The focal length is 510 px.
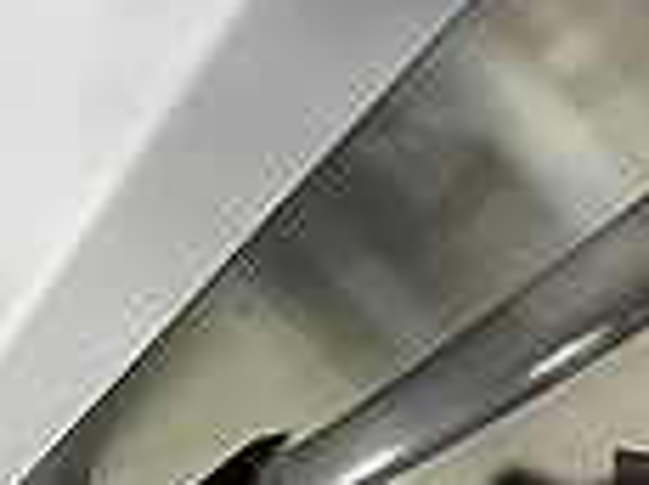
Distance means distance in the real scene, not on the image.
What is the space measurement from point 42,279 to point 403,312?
0.091 m

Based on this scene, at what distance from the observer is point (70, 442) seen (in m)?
0.179

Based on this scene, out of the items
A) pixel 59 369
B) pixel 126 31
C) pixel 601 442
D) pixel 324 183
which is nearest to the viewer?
pixel 126 31

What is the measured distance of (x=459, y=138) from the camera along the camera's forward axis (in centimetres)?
10.7

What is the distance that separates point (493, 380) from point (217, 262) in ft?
0.278

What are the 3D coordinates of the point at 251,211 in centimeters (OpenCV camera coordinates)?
(-1.5, -0.7, 11.0)

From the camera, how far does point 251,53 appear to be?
0.085 metres

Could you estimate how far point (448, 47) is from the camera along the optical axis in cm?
9.1

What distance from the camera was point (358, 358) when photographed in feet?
0.540

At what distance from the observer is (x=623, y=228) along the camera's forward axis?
12.1cm

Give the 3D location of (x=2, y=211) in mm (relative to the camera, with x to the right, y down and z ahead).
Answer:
(-66, -7, 112)

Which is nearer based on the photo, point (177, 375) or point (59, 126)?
point (59, 126)

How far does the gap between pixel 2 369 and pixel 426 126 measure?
0.124 m

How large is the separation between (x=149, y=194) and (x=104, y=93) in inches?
0.80

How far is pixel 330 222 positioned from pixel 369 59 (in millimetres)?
45

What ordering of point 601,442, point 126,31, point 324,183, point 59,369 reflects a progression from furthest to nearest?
point 601,442 > point 59,369 > point 324,183 > point 126,31

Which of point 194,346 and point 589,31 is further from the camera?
point 194,346

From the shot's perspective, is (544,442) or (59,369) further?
(544,442)

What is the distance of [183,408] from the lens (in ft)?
0.577

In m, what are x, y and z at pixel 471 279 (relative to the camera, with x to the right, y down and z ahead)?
(0.040, 0.010, 0.137)

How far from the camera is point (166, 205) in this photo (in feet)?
0.346

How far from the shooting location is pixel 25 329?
13.0 centimetres

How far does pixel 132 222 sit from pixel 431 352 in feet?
0.318
